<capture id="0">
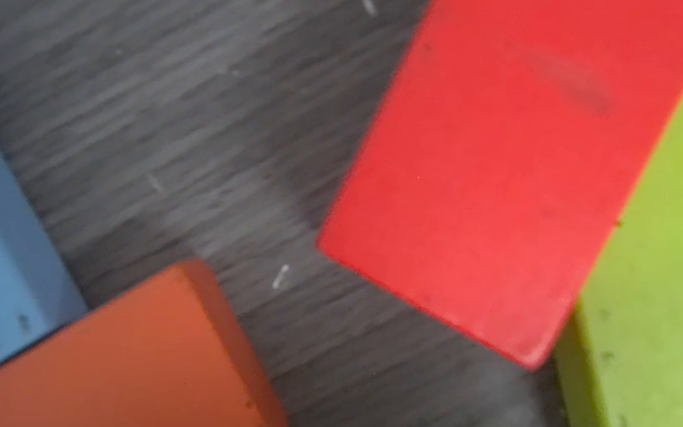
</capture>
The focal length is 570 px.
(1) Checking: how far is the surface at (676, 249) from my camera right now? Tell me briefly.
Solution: Depth: 78 millimetres.
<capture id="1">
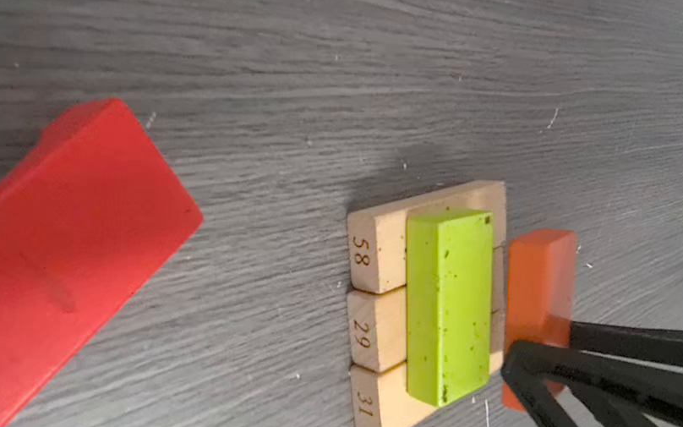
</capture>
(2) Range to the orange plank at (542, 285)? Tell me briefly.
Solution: Close to 188 millimetres.
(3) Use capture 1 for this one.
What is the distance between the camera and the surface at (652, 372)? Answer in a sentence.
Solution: I'd say 161 millimetres.
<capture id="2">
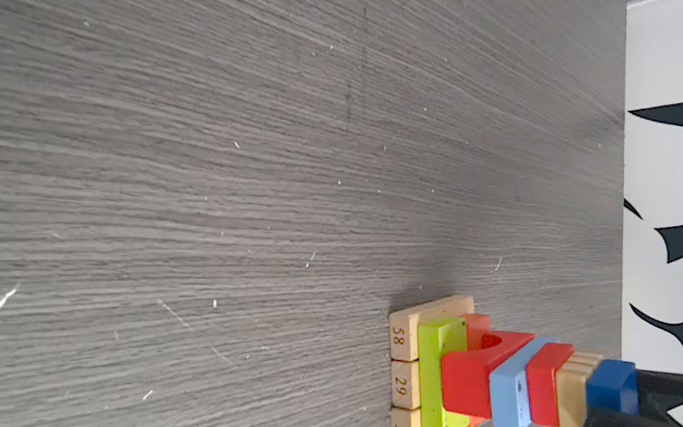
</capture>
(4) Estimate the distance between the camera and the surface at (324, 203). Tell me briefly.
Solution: Depth: 281 millimetres.
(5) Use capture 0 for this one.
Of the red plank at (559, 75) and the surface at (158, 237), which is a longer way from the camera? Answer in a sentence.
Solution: The surface at (158, 237) is farther.
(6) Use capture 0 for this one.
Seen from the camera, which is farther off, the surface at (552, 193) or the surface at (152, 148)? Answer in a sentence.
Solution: The surface at (152, 148) is the more distant one.
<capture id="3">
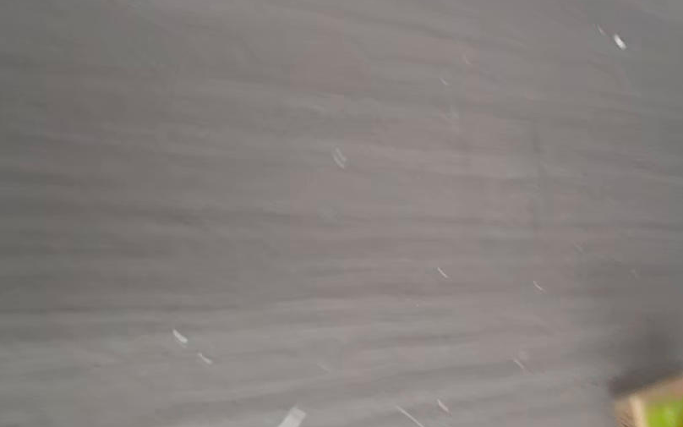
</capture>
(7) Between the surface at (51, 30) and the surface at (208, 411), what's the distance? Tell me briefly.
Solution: Best guess: 156 millimetres.
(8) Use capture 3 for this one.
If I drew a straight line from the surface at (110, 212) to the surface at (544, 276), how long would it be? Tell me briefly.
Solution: Somewhere around 233 millimetres.
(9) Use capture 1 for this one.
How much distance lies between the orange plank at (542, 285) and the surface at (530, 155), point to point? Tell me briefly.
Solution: 96 millimetres or so.
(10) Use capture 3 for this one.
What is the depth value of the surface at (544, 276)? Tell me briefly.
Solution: Roughly 324 millimetres from the viewpoint.
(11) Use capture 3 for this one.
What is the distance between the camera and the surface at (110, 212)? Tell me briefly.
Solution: Estimated at 224 millimetres.
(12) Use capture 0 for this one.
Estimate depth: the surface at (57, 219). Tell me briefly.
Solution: Approximately 93 millimetres.
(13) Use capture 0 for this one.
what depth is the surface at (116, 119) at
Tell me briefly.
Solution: Estimated at 93 millimetres.
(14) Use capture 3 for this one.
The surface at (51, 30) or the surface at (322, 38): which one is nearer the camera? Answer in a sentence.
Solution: The surface at (51, 30) is in front.
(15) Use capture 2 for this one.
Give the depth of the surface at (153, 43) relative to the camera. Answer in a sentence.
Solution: I'd say 216 millimetres.
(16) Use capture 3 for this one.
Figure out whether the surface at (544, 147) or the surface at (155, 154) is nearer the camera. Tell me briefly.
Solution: The surface at (155, 154), I think.
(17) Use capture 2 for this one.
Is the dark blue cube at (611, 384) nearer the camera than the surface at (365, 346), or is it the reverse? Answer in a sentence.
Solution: The dark blue cube at (611, 384) is closest.
